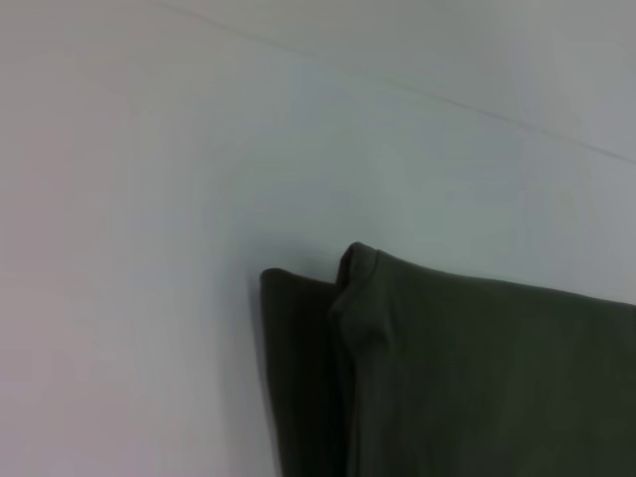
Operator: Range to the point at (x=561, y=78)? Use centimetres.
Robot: Approximately 56.4 cm.
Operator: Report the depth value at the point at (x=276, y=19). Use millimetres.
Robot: About 383 mm from the camera.
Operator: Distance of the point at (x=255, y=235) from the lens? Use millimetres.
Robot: 284 mm or so.
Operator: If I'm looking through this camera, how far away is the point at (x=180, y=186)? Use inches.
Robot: Roughly 10.9 in.
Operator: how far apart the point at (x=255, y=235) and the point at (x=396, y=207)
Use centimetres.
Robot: That's roughly 9.7 cm.
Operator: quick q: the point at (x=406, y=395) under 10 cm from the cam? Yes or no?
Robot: No
